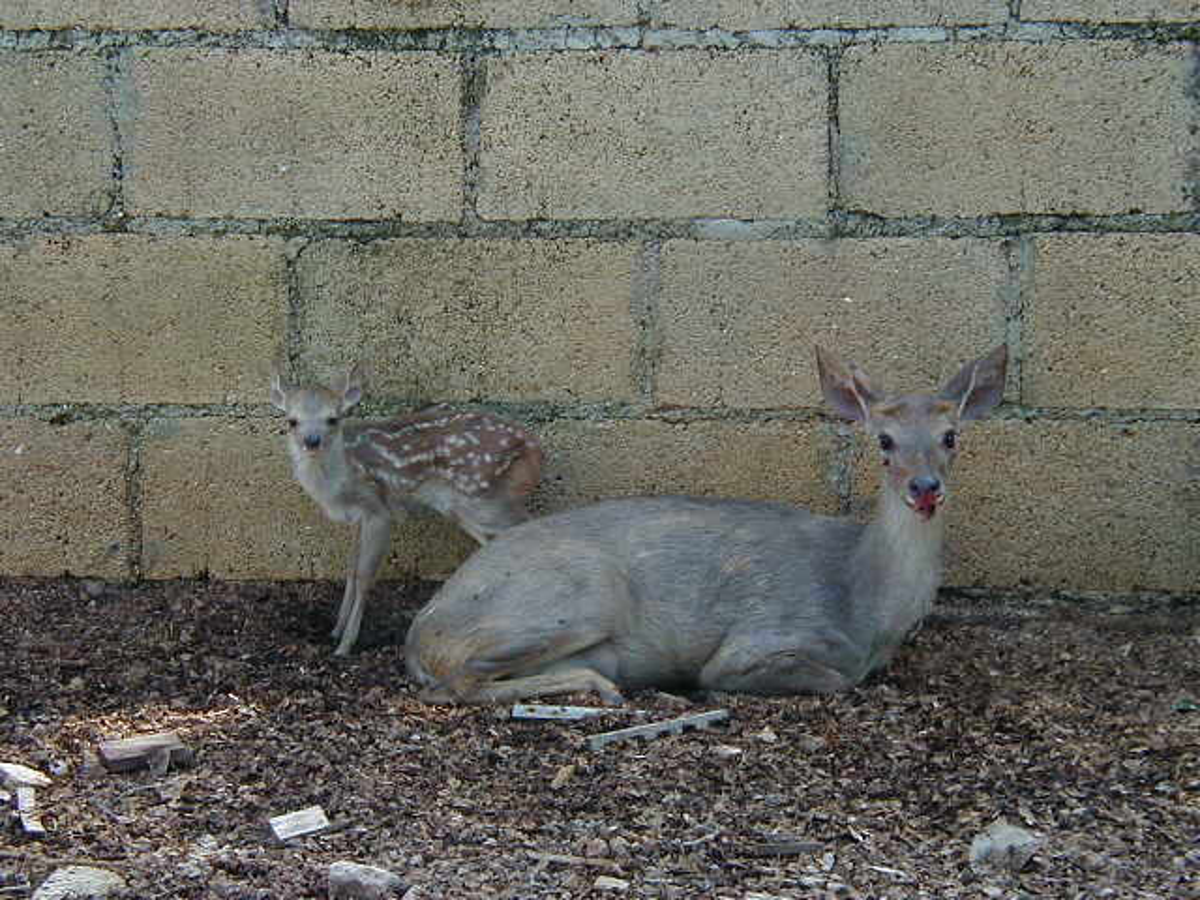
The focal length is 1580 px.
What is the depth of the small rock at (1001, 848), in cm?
371.7
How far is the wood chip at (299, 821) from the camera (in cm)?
391.6
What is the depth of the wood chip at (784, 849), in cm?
378.1
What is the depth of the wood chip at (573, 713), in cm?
475.8
